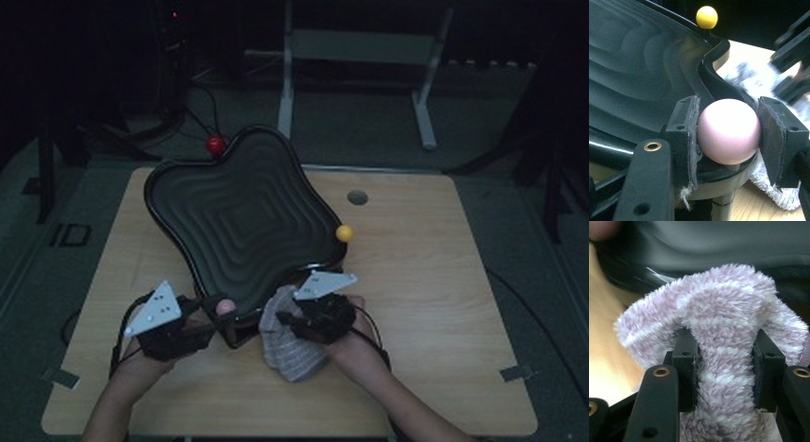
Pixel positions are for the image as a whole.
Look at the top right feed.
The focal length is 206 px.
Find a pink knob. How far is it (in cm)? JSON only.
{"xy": [728, 131], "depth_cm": 8.8}
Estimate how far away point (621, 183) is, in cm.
6.6
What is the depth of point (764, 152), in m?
0.091
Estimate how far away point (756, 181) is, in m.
0.210
